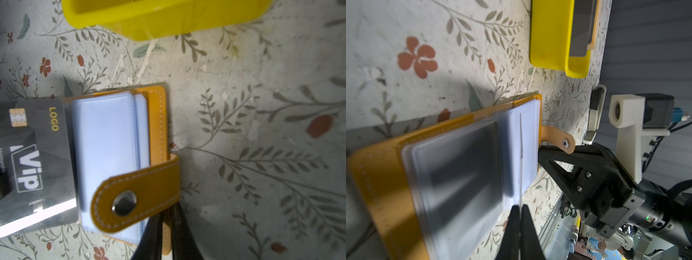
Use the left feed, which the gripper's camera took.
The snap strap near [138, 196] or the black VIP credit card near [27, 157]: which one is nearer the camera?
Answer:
The closer one is the snap strap.
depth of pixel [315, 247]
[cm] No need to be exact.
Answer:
7 centimetres from the camera.
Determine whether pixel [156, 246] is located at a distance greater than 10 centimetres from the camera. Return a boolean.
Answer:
false
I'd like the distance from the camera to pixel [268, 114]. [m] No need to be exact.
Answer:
0.07 metres from the camera.
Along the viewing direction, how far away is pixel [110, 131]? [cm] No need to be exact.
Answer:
The depth is 10 centimetres.
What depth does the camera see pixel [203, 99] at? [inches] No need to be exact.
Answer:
Somewhere near 3 inches.
